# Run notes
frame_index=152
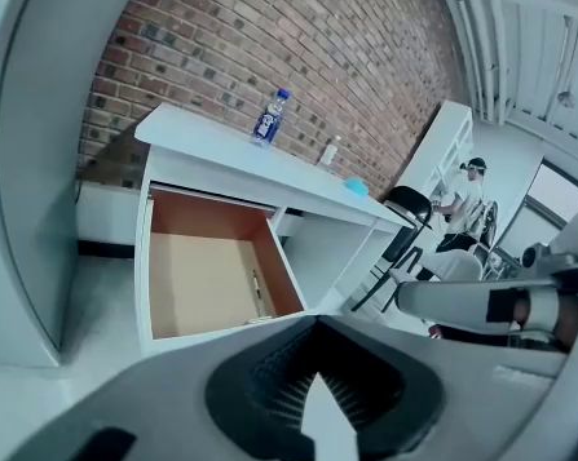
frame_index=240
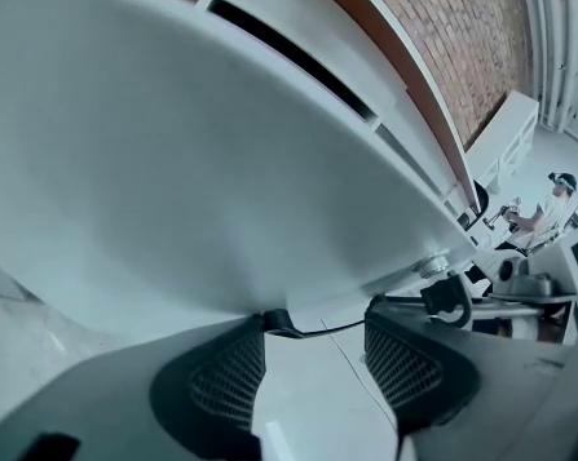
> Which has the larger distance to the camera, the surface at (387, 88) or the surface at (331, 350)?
surface at (331, 350)
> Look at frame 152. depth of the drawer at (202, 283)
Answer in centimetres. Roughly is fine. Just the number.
41
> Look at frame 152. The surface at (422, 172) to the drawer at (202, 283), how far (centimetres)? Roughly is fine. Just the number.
183
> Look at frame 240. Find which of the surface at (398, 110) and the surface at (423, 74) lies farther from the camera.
surface at (398, 110)
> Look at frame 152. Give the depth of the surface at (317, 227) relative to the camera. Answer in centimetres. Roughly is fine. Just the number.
109
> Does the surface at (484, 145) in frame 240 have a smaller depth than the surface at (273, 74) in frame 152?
no
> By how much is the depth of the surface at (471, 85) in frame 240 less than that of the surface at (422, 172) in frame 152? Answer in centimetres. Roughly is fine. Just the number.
67
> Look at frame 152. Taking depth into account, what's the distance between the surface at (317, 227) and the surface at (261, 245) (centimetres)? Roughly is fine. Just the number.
60
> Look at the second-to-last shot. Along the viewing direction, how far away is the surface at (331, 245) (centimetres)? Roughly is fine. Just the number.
100
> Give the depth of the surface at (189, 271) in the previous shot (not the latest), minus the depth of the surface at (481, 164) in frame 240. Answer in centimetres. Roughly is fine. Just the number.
-65
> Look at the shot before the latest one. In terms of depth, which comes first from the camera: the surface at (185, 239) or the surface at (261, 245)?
surface at (185, 239)
